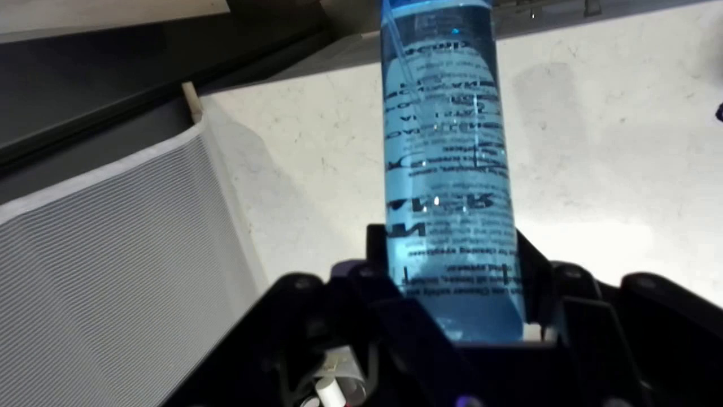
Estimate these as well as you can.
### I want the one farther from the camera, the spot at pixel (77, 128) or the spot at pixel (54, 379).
The spot at pixel (77, 128)

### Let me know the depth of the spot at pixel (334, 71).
17.3 in

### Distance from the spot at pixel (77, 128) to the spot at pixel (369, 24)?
44.5 in

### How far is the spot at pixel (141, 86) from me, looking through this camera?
16.6 in

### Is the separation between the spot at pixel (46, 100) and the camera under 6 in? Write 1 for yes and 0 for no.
0

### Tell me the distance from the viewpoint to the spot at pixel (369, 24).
52.1 in

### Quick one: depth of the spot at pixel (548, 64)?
16.2 in

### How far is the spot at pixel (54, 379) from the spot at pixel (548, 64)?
19.4 in

